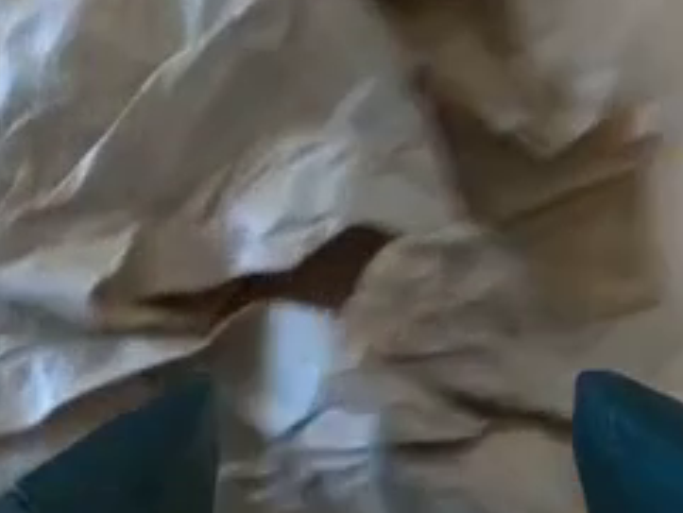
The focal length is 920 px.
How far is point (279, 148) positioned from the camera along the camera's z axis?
0.144 metres

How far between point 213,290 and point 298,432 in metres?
0.025

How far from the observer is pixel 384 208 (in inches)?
5.53

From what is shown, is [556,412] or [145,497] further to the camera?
[556,412]

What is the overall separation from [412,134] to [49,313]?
63mm

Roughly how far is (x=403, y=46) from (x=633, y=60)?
0.184 feet

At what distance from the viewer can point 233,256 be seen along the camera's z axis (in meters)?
0.138

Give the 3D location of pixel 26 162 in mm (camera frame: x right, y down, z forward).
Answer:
(-49, -15, 142)

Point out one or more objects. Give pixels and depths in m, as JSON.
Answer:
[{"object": "paper", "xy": [276, 219], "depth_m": 0.139}]

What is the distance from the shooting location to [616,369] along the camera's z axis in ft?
0.579

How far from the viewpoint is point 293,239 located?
13.7 cm

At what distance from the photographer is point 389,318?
0.444ft

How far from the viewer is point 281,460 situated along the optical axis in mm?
141

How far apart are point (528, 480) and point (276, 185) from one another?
2.35 inches

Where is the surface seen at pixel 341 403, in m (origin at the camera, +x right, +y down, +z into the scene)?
(0.000, 0.021, 0.132)

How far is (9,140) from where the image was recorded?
0.142m

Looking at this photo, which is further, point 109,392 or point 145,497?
point 109,392
